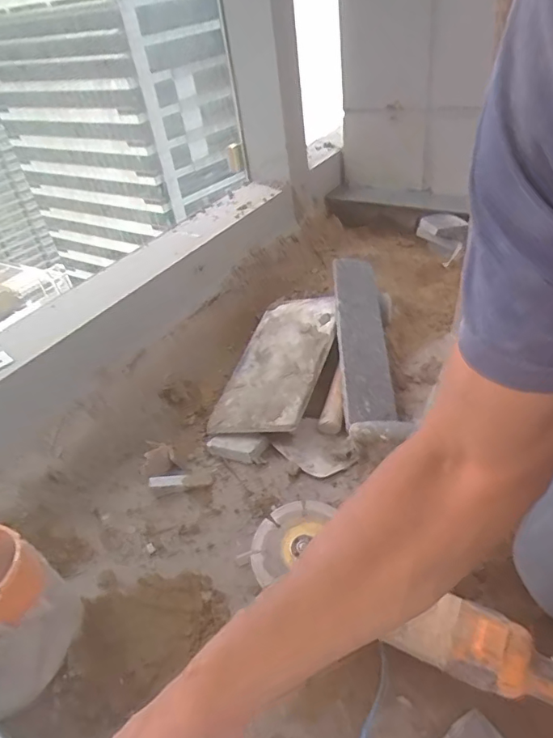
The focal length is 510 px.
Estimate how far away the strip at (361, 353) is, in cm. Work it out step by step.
Opposite edges: (349, 257), (371, 421)
True span ≈ 27.7 cm
Apparent span = √((371 - 349)² + (421 - 257)²) = 165 px
Distance from the camera = focal length × true span / apparent span = 510 × 27.7 / 165 = 85.6 cm
